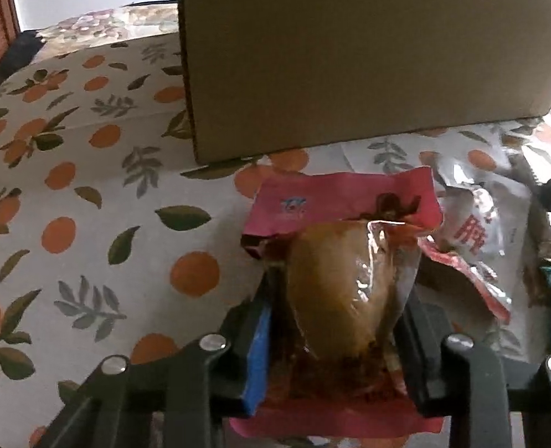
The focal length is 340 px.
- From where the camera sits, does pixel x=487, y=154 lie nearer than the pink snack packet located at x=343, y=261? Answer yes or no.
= no
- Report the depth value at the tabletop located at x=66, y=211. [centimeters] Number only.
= 15
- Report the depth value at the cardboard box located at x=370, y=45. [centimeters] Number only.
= 13
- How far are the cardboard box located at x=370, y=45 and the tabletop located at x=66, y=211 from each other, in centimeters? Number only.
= 17
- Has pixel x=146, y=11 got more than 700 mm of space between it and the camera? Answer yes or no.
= yes
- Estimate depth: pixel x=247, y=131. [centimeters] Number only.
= 16
